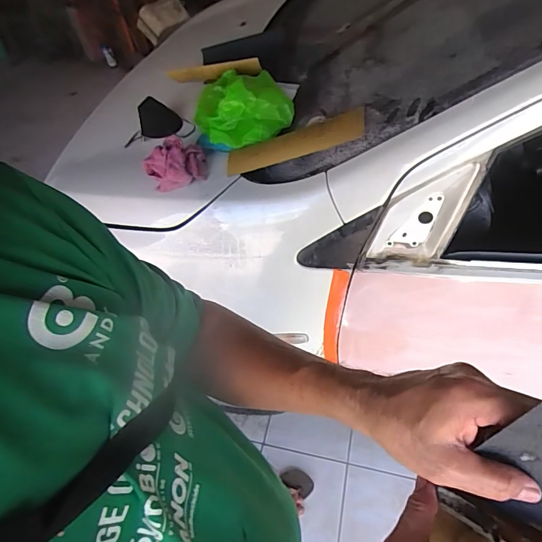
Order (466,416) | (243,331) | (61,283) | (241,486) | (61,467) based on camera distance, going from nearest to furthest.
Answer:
(61,467), (61,283), (466,416), (241,486), (243,331)

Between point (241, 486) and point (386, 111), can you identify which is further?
point (386, 111)

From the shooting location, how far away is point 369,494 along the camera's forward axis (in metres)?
1.295

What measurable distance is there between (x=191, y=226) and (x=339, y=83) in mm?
427

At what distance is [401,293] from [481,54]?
0.410 m

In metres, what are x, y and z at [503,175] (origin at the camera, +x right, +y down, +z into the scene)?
(0.535, -0.219, 0.911)

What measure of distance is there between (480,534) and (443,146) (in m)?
0.487

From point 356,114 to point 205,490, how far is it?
654mm

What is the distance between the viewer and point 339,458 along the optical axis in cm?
138.3

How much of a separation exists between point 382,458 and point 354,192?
3.415 feet

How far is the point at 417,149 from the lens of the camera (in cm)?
60.3

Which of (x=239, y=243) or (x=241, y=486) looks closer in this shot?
(x=241, y=486)

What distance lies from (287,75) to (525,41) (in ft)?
2.032

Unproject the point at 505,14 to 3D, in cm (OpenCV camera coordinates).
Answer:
(37.7, -41.2, 63.5)

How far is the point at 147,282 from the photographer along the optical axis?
1.141 feet

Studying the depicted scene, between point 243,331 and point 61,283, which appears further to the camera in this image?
point 243,331

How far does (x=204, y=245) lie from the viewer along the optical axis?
0.836 meters

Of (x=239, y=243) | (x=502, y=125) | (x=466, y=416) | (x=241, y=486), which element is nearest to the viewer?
(x=466, y=416)

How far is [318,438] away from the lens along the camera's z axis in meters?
1.431

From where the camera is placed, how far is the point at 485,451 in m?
0.277

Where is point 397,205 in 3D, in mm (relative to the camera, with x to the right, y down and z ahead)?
(213, -109, 664)

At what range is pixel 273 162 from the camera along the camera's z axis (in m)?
0.776

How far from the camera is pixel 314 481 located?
4.442ft
